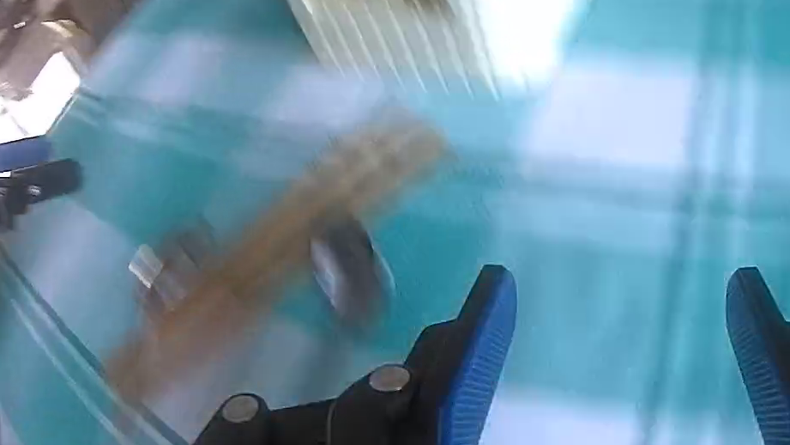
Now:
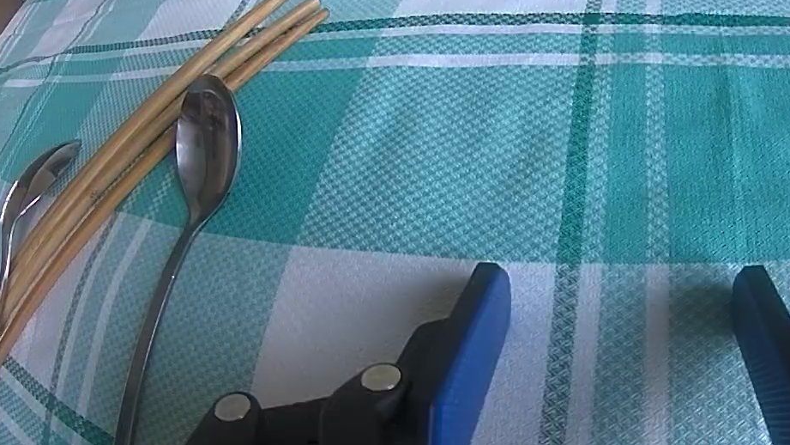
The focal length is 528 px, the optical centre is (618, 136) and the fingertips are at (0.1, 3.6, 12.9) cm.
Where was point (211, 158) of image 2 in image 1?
[354, 287]
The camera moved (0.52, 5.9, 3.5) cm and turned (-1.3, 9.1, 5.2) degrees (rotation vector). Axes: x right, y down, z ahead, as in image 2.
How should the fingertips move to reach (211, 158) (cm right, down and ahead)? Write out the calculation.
Match in image 1: (354, 287)
Lens distortion: too large to triangulate
Depth ≈ 13.0 cm
Right of the camera ≈ -12.9 cm
Down from the camera ≈ 0.7 cm
Offset = (right, down, depth) − fingertips = (-12.9, 0.7, 13.0) − (0.1, 3.6, 12.9) = (-13.0, -2.9, 0.1) cm
Between the fingers? no
